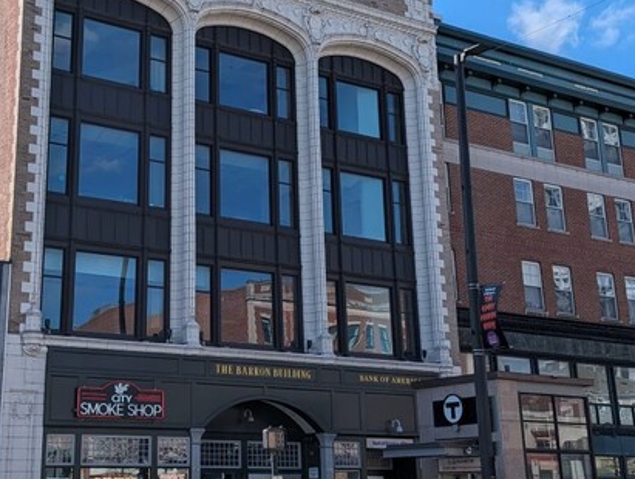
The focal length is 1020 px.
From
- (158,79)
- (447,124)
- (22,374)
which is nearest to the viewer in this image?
(22,374)

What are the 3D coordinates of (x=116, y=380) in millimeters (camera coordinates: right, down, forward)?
(-5171, 3637, 26202)

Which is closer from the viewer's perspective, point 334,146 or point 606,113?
point 334,146

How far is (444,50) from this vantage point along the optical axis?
121ft

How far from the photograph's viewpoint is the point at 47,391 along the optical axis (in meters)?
25.2

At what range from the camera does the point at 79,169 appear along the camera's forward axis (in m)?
27.4

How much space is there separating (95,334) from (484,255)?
599 inches

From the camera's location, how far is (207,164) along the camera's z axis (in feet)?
98.1

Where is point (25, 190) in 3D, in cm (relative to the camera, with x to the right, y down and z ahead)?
(-755, -125, 2587)

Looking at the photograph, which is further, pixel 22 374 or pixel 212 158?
pixel 212 158

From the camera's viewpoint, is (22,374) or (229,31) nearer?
(22,374)

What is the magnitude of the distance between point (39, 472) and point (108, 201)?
7403 mm

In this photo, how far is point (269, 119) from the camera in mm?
31567

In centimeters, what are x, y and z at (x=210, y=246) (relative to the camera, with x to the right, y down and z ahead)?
(-307, 20, 2928)

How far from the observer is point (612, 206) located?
41.3 m

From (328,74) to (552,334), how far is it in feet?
40.4

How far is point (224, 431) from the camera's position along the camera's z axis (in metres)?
28.6

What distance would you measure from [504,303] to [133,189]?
1449 centimetres

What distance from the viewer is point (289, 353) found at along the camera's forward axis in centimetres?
2973

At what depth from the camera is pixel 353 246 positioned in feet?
106

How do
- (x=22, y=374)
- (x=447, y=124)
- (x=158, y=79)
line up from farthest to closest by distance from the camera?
(x=447, y=124) → (x=158, y=79) → (x=22, y=374)

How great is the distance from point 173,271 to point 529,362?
14.1 metres

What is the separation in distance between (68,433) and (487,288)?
11.1 meters
